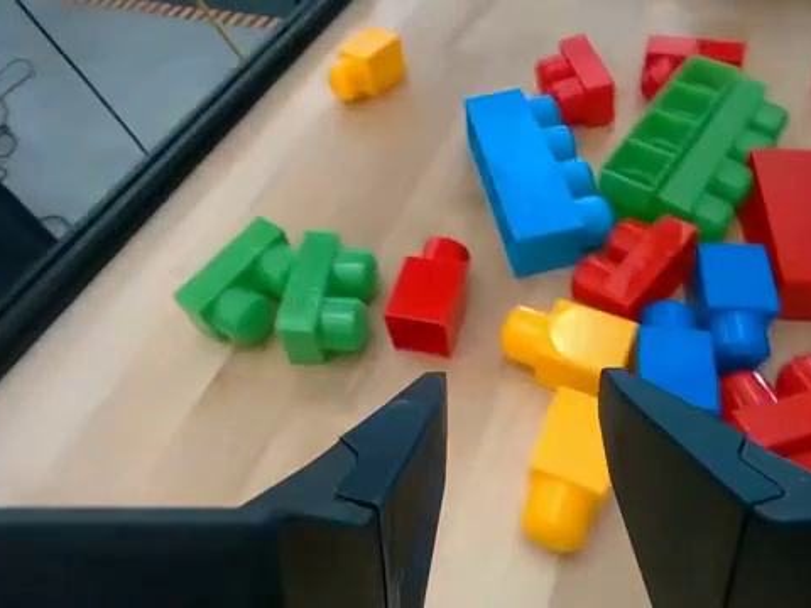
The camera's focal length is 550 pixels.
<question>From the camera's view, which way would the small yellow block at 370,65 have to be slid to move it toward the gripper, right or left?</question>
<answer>Right.</answer>
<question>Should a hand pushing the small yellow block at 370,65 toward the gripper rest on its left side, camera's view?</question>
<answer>Yes.</answer>
